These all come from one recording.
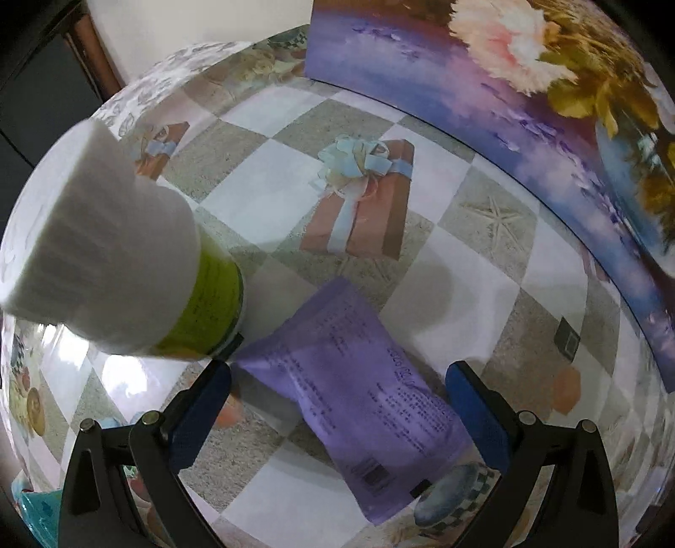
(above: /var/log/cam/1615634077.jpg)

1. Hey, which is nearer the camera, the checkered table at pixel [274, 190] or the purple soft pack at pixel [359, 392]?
For the checkered table at pixel [274, 190] versus the purple soft pack at pixel [359, 392], closer to the camera is the purple soft pack.
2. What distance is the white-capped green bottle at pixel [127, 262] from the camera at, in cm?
The white-capped green bottle at pixel [127, 262] sits 4 cm from the camera.
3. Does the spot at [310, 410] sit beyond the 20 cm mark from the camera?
no
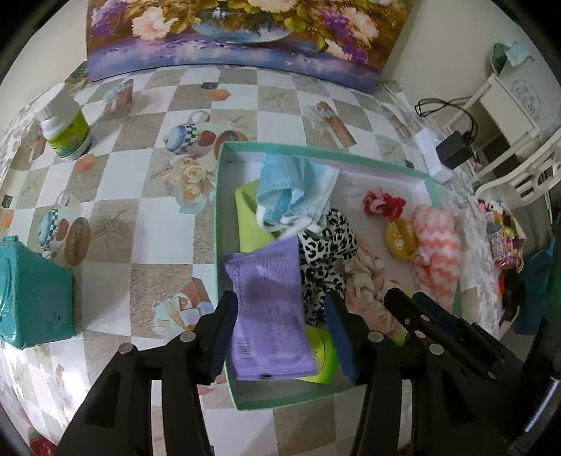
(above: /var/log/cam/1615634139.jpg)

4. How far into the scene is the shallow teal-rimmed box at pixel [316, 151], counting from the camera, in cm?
Seen from the camera, the shallow teal-rimmed box at pixel [316, 151] lies at a depth of 21 cm.
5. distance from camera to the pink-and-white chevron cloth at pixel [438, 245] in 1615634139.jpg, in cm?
Seen from the camera, the pink-and-white chevron cloth at pixel [438, 245] in 1615634139.jpg lies at a depth of 19 cm.
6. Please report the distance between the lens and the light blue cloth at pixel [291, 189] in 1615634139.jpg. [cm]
Looking through the camera, the light blue cloth at pixel [291, 189] in 1615634139.jpg is about 15 cm away.
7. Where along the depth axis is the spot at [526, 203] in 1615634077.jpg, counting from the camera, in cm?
The camera is separated from the spot at [526, 203] in 1615634077.jpg by 14 cm.
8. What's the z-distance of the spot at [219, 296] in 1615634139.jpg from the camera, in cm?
From where the picture was taken, the spot at [219, 296] in 1615634139.jpg is about 15 cm away.
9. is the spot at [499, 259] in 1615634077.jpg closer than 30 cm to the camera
yes
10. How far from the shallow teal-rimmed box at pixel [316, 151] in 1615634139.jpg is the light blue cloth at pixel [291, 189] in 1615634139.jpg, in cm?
In the real scene, the light blue cloth at pixel [291, 189] in 1615634139.jpg and the shallow teal-rimmed box at pixel [316, 151] in 1615634139.jpg are separated by 9 cm, point to point.
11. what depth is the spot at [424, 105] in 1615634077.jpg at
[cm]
Relative to the camera, the spot at [424, 105] in 1615634077.jpg sits at a depth of 15 cm.
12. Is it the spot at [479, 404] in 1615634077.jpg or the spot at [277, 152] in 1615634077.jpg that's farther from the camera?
Comparing the spot at [479, 404] in 1615634077.jpg with the spot at [277, 152] in 1615634077.jpg, the object at greater depth is the spot at [277, 152] in 1615634077.jpg.
